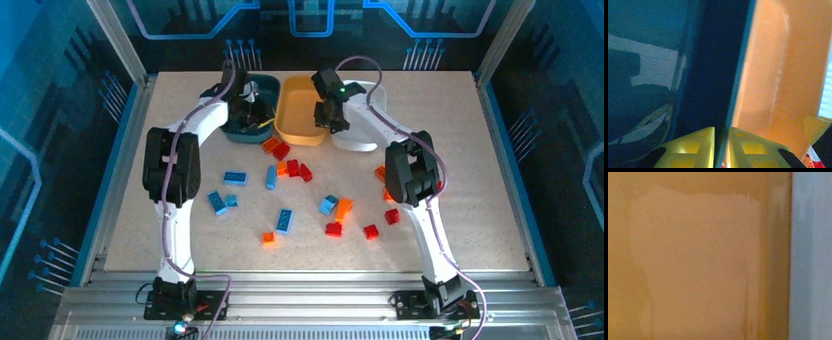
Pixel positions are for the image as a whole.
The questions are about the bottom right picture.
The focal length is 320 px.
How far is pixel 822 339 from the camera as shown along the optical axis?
13.3 centimetres

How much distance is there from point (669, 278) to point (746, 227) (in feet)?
0.144

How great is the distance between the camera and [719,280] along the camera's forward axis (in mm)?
149

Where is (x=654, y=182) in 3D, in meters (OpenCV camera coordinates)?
(-0.030, -0.035, 0.155)

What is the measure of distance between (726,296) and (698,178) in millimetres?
56

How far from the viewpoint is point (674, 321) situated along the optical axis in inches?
6.03

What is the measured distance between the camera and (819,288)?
134mm

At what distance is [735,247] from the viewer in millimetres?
146

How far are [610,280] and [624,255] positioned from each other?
1.5 centimetres

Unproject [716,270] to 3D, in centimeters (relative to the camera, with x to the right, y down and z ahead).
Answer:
(-0.1, 0.7, 15.0)

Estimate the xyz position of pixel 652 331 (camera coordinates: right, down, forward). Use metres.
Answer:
(-0.031, 0.036, 0.155)

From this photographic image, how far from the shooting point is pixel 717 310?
0.490ft

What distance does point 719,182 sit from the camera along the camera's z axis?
14.6 cm

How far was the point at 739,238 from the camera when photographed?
0.146 m

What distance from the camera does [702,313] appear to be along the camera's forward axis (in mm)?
151
